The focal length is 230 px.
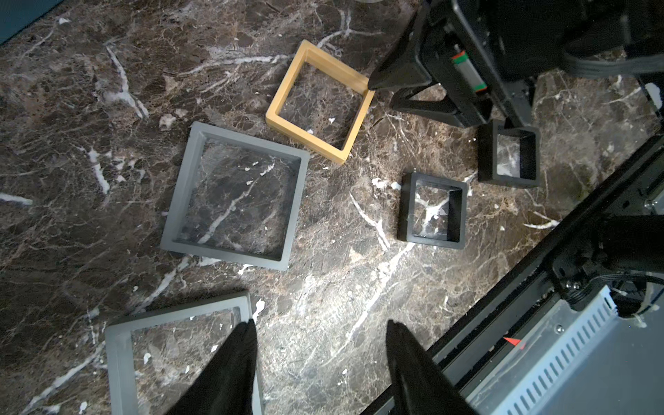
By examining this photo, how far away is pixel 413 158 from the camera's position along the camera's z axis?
0.894 feet

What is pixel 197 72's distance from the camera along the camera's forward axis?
0.23 meters

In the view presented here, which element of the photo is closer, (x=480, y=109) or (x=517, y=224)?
(x=480, y=109)

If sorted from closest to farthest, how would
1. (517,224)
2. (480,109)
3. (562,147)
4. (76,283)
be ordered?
1. (480,109)
2. (76,283)
3. (517,224)
4. (562,147)

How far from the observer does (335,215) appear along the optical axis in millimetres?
248

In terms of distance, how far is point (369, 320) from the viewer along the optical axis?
24.5 centimetres

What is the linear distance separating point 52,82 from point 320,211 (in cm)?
26.4

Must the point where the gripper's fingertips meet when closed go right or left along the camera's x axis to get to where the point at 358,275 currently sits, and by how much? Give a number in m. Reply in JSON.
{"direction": "right", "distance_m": 0.035}

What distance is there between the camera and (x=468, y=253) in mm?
275

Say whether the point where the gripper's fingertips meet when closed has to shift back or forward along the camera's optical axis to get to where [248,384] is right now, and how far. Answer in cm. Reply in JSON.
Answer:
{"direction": "back", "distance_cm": 2.6}

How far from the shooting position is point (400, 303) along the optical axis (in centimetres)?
25.3

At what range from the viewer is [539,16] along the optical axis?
10.6 centimetres

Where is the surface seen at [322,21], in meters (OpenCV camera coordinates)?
(-0.004, -0.191, 0.265)

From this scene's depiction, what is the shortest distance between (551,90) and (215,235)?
18.33 inches

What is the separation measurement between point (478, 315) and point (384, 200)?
0.551ft

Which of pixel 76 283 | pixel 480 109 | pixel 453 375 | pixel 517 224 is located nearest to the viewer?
pixel 480 109

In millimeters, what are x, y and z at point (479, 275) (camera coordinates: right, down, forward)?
(182, 82, 275)

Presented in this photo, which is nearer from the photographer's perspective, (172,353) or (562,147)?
(172,353)

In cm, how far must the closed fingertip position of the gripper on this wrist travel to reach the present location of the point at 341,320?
15.8

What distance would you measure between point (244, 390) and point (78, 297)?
229 mm

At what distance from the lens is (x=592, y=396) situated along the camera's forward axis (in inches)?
11.28

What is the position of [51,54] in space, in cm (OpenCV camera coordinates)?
(-24.6, -12.3, 20.8)

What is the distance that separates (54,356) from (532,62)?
1.258ft

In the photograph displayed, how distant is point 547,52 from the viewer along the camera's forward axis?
111 mm

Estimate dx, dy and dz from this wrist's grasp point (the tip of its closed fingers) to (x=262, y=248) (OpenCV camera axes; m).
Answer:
(-0.063, -0.007, 0.135)

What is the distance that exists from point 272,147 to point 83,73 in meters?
0.18
